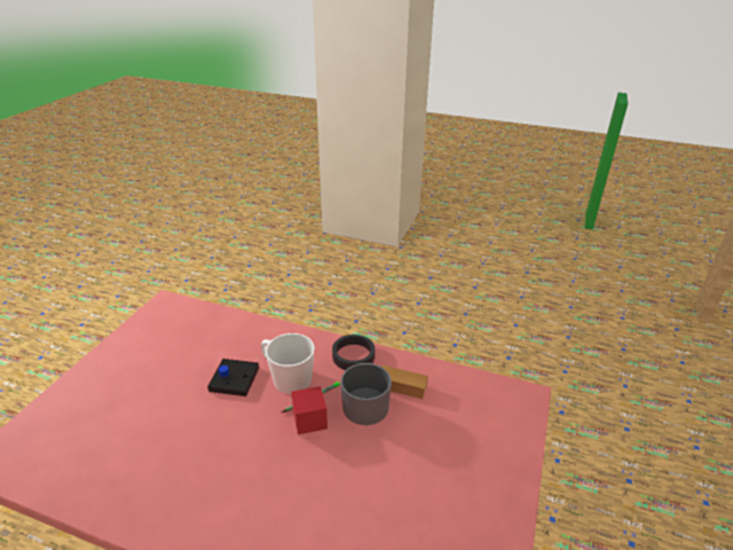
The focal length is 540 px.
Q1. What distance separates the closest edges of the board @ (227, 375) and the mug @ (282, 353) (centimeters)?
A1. 1.7

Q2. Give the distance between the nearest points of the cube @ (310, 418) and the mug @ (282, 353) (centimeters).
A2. 4.0

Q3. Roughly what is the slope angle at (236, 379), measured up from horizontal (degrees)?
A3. 0

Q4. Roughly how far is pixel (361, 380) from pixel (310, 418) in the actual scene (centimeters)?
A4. 14.0

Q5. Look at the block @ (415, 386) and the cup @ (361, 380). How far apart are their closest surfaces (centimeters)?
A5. 0.9

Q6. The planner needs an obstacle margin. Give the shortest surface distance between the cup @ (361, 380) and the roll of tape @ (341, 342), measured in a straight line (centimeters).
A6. 5.3

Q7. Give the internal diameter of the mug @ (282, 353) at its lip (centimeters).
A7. 9.1

